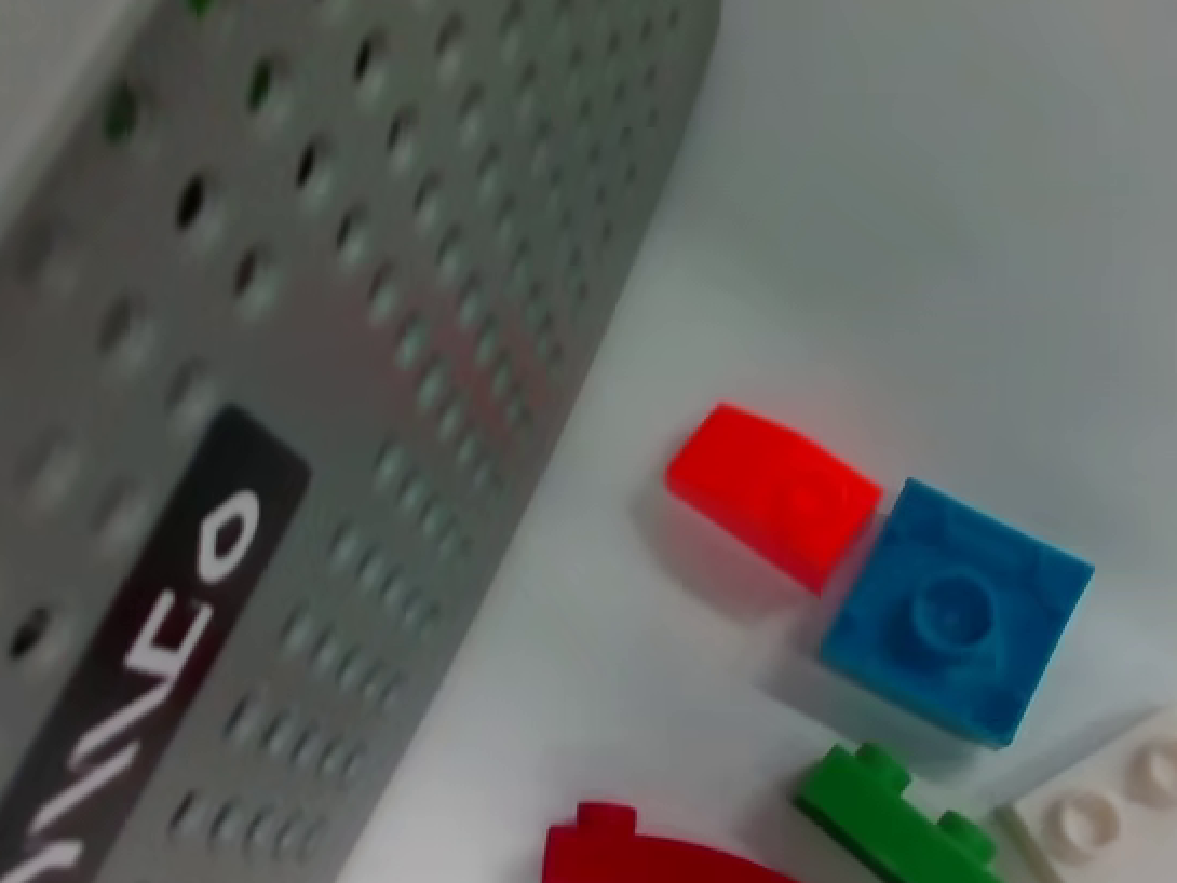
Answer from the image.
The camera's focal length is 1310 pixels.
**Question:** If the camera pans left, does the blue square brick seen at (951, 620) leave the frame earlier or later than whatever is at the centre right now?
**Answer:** earlier

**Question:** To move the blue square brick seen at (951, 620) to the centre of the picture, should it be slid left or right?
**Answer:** left

